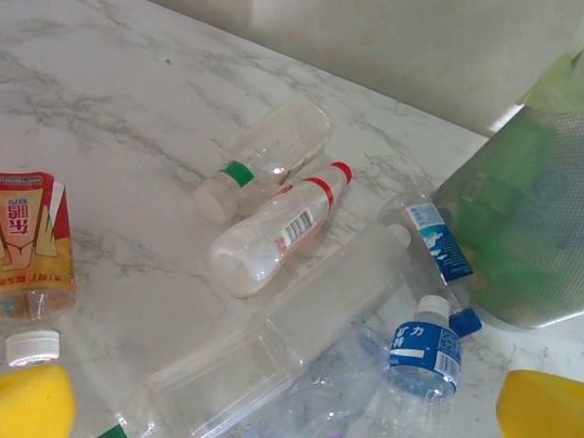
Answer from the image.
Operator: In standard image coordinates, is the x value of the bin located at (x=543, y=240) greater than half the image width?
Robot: yes
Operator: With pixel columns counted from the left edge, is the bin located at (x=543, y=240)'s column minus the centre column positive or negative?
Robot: positive
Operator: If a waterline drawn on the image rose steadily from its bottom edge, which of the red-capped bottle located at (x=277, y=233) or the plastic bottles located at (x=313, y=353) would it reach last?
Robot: the red-capped bottle
